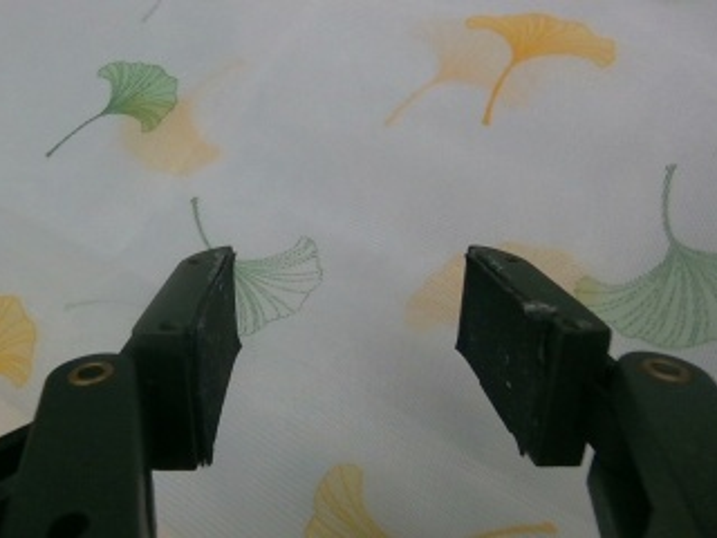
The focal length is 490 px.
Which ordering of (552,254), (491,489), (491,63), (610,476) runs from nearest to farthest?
(610,476) → (491,489) → (552,254) → (491,63)

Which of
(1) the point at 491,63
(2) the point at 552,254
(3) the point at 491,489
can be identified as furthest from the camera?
(1) the point at 491,63

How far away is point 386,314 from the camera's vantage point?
15.0 cm

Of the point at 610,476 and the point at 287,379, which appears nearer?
the point at 610,476

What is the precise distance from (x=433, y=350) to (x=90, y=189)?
14.3cm

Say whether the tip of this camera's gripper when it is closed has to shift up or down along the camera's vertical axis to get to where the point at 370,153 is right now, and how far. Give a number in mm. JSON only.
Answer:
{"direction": "up", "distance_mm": 48}

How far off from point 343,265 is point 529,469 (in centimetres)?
7.8

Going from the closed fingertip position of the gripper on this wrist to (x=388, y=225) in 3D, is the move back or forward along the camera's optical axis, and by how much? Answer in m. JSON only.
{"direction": "forward", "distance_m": 0.051}

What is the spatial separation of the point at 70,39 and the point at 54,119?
5.3cm

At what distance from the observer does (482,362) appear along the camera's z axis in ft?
0.305

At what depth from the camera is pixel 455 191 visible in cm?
16.7

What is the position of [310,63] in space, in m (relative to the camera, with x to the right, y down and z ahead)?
(-0.020, -0.085, 0.201)

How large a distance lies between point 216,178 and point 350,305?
0.241 feet

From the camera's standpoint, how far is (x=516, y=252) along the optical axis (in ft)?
0.508

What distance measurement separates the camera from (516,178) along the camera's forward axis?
0.167 m

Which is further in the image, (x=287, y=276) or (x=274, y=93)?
(x=274, y=93)

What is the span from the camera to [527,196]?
0.163m

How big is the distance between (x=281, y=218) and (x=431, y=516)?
0.336 feet

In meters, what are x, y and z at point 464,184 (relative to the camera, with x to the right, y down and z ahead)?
(0.036, -0.028, 0.168)

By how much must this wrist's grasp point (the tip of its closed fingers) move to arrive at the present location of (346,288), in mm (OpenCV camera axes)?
(-4, 0, 43)

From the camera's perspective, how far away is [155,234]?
170mm

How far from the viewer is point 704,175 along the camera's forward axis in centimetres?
15.9

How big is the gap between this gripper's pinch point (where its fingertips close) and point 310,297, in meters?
0.045

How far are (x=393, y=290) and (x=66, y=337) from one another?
4.25 inches

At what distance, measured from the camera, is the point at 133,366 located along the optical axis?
0.224 ft

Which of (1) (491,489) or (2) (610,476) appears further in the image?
(1) (491,489)

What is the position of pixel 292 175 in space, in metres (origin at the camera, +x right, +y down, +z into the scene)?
(-0.024, -0.034, 0.177)
